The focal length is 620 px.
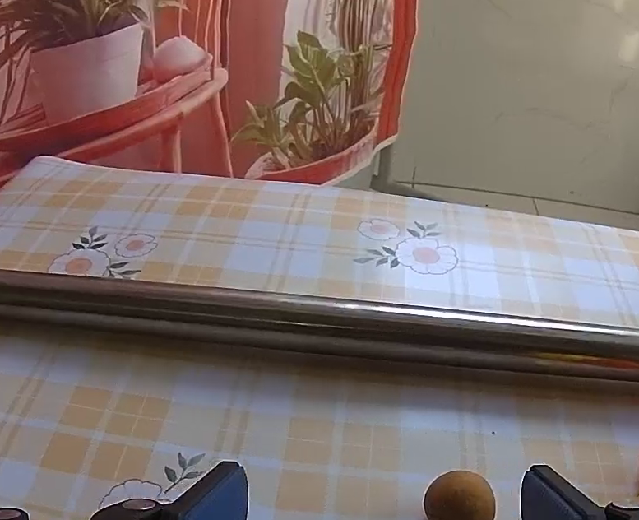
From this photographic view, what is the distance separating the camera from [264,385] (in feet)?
0.924

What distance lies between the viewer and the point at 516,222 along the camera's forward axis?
42.0cm

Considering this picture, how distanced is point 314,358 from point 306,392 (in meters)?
0.023

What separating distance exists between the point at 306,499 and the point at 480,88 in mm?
1225

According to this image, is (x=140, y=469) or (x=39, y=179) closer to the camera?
(x=140, y=469)

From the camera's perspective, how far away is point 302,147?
38.37 inches

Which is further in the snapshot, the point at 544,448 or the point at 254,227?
the point at 254,227

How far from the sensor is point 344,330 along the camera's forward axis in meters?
0.286

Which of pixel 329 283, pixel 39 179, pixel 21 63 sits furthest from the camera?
pixel 21 63

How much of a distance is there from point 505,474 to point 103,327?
0.674 feet

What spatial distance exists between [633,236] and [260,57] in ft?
1.872

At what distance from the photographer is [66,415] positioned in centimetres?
25.9

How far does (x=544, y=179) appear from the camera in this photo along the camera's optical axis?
1411mm

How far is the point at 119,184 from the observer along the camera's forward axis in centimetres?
44.8

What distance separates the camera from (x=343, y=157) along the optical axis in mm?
1064

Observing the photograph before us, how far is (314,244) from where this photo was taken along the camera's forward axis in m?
0.381

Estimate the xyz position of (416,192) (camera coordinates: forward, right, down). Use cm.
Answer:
(132.2, 20.8, -14.9)

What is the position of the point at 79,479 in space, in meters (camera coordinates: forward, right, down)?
(0.233, -0.103, 0.088)

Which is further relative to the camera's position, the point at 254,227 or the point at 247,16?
the point at 247,16

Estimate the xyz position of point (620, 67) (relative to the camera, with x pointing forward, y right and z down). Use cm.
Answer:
(123.2, 66.6, -45.5)

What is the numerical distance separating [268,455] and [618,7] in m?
1.296

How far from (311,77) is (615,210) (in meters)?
0.916

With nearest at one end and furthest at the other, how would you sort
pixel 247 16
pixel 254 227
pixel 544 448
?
pixel 544 448 < pixel 254 227 < pixel 247 16
